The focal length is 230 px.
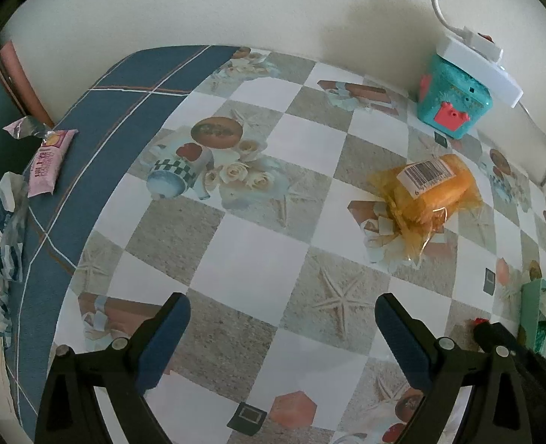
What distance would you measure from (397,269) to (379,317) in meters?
0.069

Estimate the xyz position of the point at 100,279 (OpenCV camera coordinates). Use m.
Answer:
(-0.143, 0.045, 0.148)

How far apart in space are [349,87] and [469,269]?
246 millimetres

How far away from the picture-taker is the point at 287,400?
0.388 feet

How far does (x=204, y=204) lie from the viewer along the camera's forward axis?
0.174 metres

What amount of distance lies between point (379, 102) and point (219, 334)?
11.51 inches

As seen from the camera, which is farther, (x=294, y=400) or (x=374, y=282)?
(x=374, y=282)

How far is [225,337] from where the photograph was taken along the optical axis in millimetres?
136

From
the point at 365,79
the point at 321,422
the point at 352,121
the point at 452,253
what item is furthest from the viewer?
the point at 365,79

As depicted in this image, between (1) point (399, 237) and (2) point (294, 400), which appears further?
(1) point (399, 237)

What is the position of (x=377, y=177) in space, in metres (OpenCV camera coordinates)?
(0.090, -0.039, 0.183)

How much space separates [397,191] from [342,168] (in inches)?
2.11

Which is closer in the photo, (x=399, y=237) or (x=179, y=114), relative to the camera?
(x=399, y=237)

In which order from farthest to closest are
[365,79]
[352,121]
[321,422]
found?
[365,79], [352,121], [321,422]

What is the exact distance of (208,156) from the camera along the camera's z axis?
7.61 inches

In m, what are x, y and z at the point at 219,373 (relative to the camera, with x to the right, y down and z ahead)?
(-0.036, 0.099, 0.126)

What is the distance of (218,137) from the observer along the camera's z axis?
0.664ft

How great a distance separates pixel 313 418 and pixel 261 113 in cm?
26.7

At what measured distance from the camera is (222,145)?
0.199 metres

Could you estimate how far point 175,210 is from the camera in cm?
17.2

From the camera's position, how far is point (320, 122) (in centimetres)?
21.3

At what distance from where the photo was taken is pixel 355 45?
23.2cm

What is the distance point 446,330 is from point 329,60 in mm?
356
